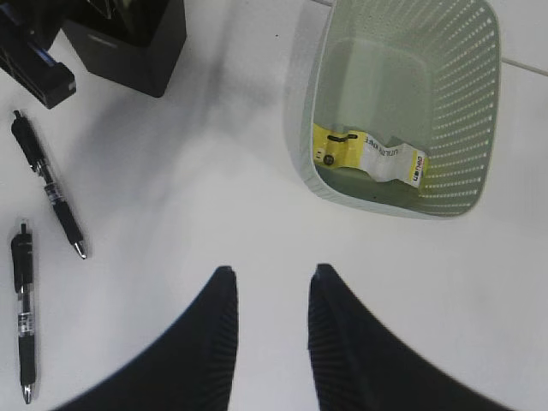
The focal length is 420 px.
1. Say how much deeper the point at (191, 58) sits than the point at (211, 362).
34.3 cm
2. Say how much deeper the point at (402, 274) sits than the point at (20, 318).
6.4 cm
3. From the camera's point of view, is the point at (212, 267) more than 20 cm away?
yep
